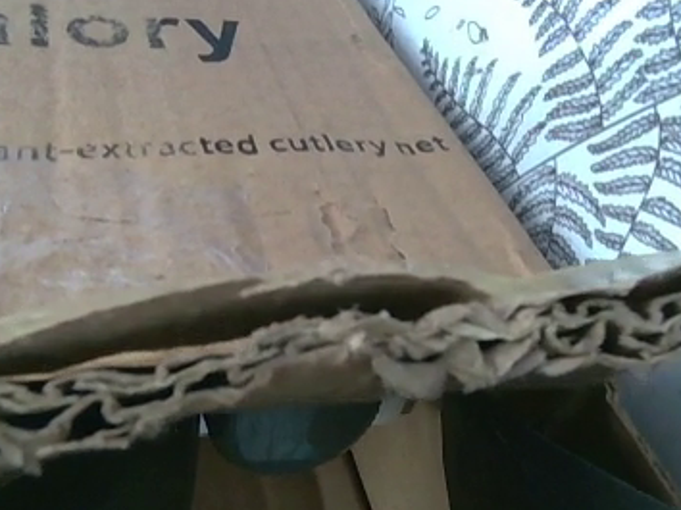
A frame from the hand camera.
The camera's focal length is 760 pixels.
the box at [83, 174] z-depth: 0.13 meters
end effector lateral offset to the box at [83, 174]: 0.04 meters to the left
